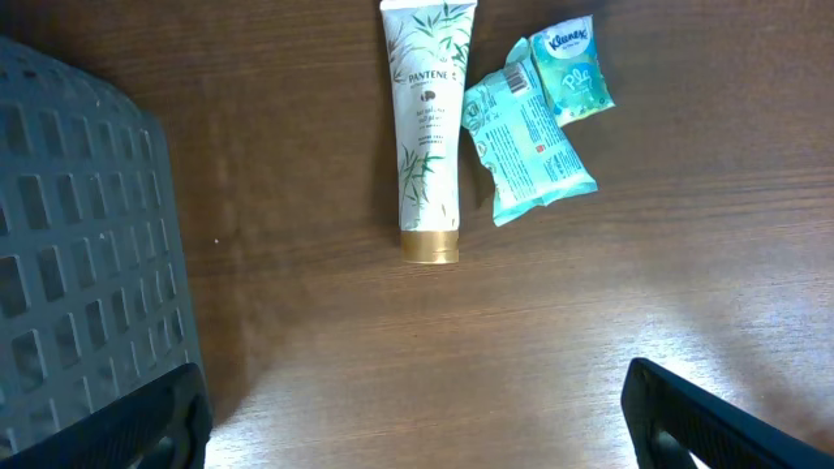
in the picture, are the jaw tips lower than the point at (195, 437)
No.

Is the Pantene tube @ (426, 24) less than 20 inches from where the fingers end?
yes

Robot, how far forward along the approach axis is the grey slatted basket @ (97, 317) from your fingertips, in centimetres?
Looks like 12.5 centimetres.

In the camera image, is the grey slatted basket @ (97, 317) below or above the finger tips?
In the camera image, the grey slatted basket @ (97, 317) is above the finger tips.

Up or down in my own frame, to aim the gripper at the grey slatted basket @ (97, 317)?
You'd move down.

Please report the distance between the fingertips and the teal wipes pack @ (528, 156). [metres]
Something like 0.265 metres.

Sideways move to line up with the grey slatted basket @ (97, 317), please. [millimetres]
Around 185 millimetres left.

